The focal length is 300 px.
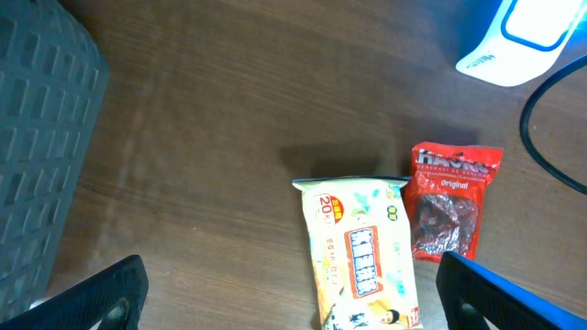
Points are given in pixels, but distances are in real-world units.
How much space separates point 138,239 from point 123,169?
0.088m

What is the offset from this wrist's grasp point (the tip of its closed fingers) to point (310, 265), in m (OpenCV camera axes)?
(0.022, 0.094, 0.286)

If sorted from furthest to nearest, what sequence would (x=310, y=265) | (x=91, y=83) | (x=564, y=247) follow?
(x=564, y=247) > (x=310, y=265) > (x=91, y=83)

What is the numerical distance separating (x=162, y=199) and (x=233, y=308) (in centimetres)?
16.3

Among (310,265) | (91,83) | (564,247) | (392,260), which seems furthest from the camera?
(564,247)

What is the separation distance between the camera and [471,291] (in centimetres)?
7.8

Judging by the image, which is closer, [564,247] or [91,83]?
[91,83]

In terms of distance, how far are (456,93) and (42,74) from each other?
0.441 metres

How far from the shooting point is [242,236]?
37.3 centimetres

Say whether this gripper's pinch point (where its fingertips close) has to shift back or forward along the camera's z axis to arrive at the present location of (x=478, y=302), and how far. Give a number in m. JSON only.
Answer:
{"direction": "back", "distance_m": 0.020}

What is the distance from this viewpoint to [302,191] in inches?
13.46

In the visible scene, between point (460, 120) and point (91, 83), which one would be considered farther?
point (460, 120)

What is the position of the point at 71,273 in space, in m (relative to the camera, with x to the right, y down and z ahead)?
(-0.269, 0.130, 0.355)

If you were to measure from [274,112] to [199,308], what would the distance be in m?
0.263

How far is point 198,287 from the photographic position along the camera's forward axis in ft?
1.213

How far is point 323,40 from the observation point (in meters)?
0.375

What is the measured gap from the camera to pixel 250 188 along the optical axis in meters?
0.372

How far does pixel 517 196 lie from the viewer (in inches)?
15.89

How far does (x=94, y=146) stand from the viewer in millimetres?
353

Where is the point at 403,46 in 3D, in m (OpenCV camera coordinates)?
(0.141, -0.155, 0.384)

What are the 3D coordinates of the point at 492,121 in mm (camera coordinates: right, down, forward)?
(266, -60, 397)

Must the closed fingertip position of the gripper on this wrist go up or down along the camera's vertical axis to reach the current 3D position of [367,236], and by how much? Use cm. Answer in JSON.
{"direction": "down", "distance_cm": 4.8}

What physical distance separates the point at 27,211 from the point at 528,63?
53.2 cm

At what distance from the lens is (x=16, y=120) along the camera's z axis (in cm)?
21.2

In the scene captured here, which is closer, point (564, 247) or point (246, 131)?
point (246, 131)

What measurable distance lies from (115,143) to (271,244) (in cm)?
22.7

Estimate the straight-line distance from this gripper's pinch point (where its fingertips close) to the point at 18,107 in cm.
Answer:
24.0
